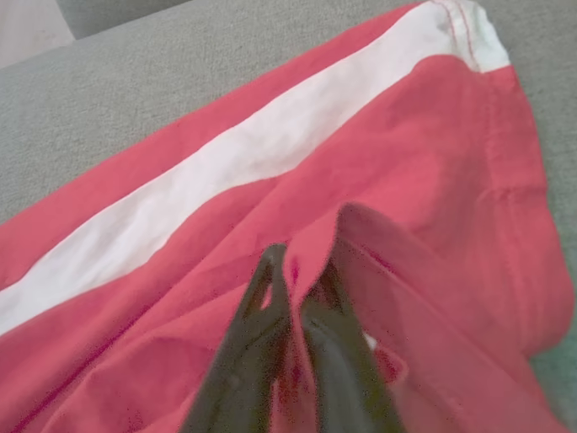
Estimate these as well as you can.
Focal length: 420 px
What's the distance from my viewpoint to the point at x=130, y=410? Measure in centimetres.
11.9 cm
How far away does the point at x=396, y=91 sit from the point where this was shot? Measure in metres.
0.136 m
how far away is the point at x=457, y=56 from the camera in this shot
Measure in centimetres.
14.5 cm
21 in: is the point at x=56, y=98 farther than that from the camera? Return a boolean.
false
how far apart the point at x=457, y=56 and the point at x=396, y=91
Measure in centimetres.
3.0 cm
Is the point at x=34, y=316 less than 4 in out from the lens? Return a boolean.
false
